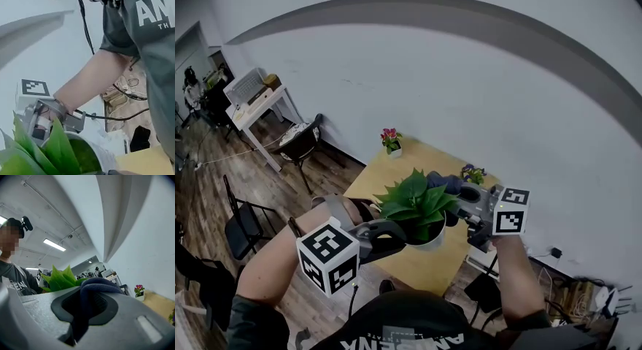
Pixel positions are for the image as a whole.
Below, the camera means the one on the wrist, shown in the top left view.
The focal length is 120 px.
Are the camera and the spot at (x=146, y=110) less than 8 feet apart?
yes

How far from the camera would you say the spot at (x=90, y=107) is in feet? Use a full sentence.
The estimated depth of the spot at (x=90, y=107) from the camera is 4.3 feet.

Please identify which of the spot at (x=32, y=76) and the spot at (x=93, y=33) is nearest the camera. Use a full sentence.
Between the spot at (x=32, y=76) and the spot at (x=93, y=33), the one more in the foreground is the spot at (x=32, y=76).

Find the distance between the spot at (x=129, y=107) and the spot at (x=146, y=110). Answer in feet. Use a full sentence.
The segment joining the spot at (x=129, y=107) and the spot at (x=146, y=110) has a length of 0.9 feet.

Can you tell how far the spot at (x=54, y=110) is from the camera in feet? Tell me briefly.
The spot at (x=54, y=110) sits 0.7 feet from the camera.

